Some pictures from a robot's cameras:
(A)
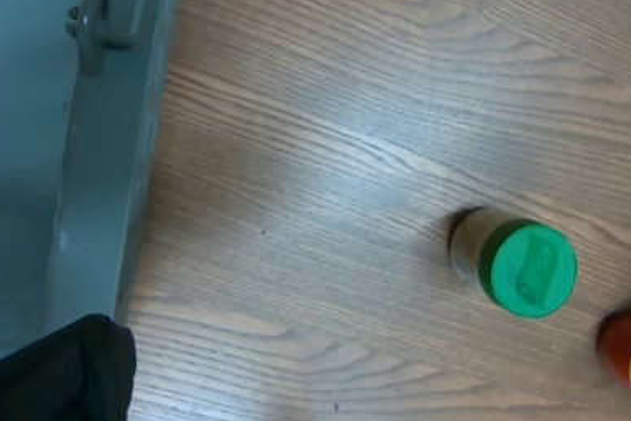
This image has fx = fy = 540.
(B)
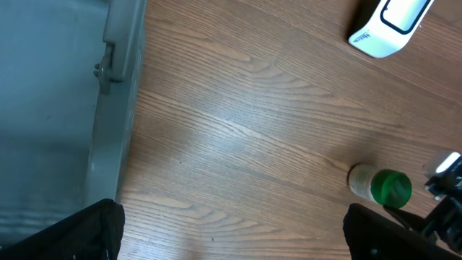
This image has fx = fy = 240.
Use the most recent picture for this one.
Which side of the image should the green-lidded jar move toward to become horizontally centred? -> left
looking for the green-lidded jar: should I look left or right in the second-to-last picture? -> right
